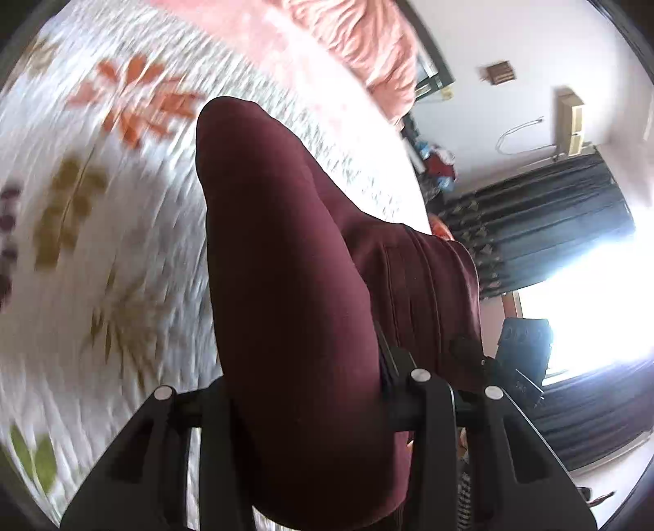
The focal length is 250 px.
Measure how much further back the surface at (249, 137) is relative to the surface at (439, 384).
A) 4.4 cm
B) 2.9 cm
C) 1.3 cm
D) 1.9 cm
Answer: B
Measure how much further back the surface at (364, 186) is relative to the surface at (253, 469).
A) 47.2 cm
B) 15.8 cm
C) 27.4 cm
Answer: A
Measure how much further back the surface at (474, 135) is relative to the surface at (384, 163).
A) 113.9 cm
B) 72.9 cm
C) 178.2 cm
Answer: A
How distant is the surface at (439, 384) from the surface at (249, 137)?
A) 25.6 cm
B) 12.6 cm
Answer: B
